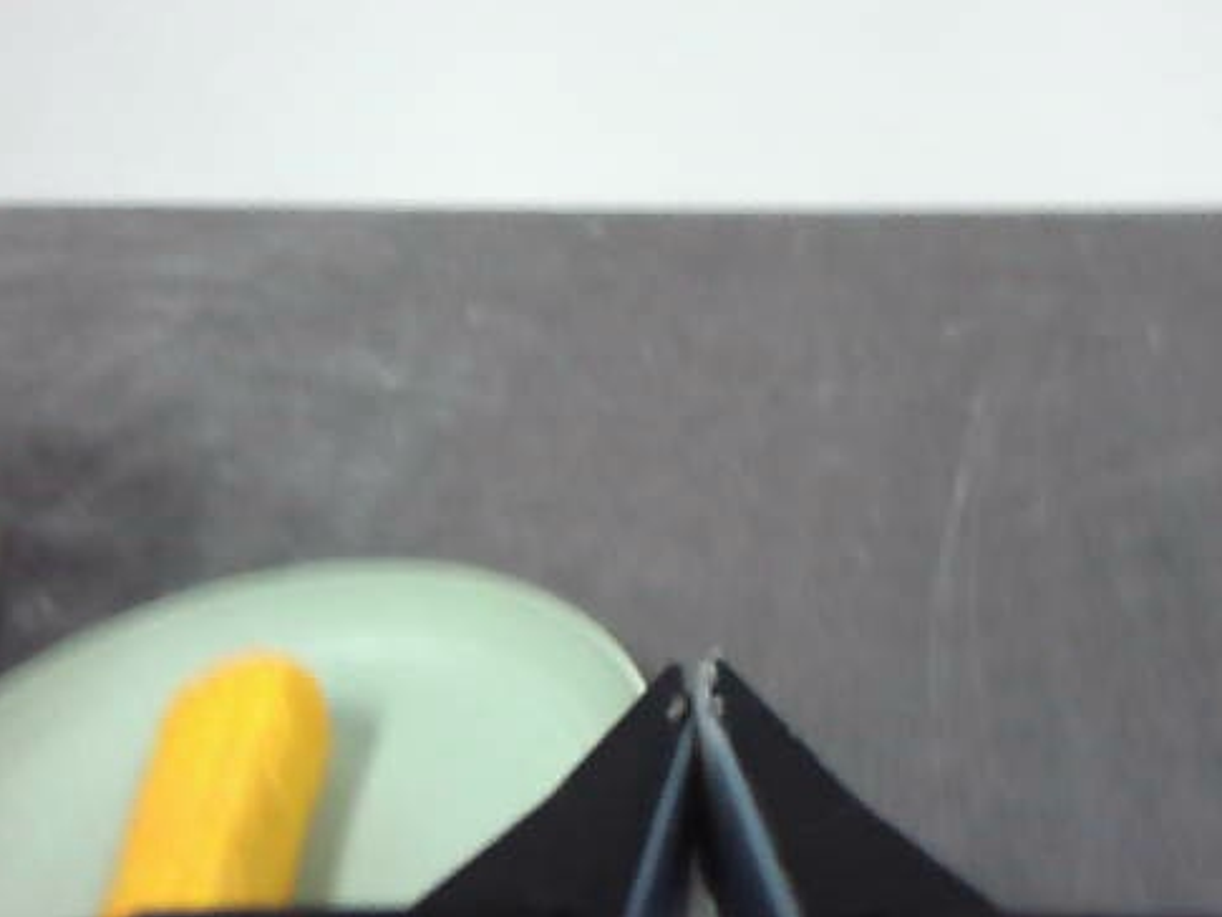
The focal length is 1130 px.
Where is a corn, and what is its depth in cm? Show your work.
Position in the image: (233, 782)
Endpoints: (141, 773), (311, 822)
Size in the image = √((311 − 141)² + (822 − 773)²) = 177 px
Actual size ≈ 4.3 cm
Depth = focal length × actual size / size in the image = 1130 × 4.3 / 177 = 27.5 cm
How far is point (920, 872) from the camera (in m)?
0.085
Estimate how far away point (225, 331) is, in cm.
62.3
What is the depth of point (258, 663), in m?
0.312
